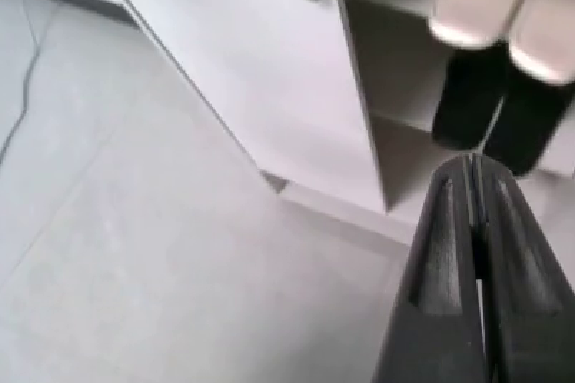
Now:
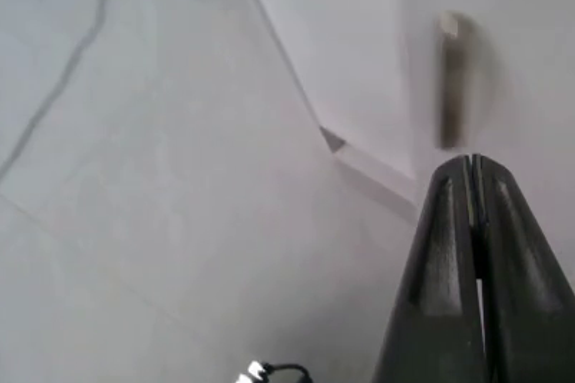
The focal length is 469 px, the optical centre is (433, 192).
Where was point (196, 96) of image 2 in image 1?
[136, 165]
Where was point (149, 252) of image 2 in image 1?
[111, 323]
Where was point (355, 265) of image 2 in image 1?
[317, 295]
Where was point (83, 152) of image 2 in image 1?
[28, 239]
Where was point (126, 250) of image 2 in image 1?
[87, 327]
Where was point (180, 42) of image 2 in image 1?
[113, 116]
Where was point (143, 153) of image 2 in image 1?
[91, 229]
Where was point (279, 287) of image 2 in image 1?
[247, 332]
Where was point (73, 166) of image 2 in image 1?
[19, 255]
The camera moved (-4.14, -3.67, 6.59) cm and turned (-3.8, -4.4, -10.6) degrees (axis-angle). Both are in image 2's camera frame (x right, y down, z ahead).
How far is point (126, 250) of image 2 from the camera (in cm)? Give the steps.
In image 1: (87, 327)
Lens distortion: small
With the camera's turn undone = (87, 327) rotated by (3.8, 4.4, 10.6) degrees = (129, 230)
Disparity in y = 230 - 250 = -20 px
Pixels from centre = 230 - 192 = 38 px
Depth = (focal length * move down - pixels from centre * move ahead) / disparity = (469 * (-3.67) - 38 * 6.59) / (-20) = (-1721.23 - 250.42) / (-20) = -1971.65 / (-20) = 98.6 cm
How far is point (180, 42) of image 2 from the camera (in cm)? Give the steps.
In image 1: (113, 116)
Lens distortion: small
With the camera's turn undone = (113, 116) rotated by (3.8, 4.4, 10.6) degrees = (180, 35)
Disparity in y = 35 - 42 = -7 px, too small to triangulate
Depth by eye ~ 111.3 cm
